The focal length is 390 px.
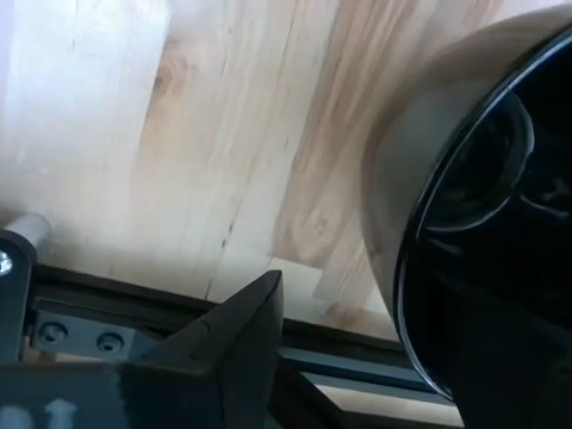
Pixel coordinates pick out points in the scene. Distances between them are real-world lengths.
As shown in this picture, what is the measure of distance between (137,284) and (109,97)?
8.0 centimetres

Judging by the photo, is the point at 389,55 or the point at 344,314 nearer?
the point at 389,55

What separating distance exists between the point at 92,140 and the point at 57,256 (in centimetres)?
5.4

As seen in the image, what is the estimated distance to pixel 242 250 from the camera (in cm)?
17.5

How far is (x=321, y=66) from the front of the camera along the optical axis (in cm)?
14.6

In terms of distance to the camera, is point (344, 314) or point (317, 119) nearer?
point (317, 119)

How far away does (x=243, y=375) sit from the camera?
0.068m

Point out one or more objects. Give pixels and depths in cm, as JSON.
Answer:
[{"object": "black mug", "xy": [551, 215], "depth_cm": 15.9}]

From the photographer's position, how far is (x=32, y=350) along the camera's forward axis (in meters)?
0.165

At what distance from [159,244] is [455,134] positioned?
130mm

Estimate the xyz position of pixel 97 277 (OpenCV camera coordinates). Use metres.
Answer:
(-0.081, 0.027, 0.171)

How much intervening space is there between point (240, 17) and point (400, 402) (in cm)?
21.6

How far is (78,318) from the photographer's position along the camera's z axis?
14.9cm

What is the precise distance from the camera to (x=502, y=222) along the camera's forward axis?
0.167m

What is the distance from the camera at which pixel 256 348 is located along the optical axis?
7.6 centimetres

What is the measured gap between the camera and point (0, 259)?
0.449 feet

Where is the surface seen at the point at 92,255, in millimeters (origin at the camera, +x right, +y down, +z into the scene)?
(-81, 17, 168)
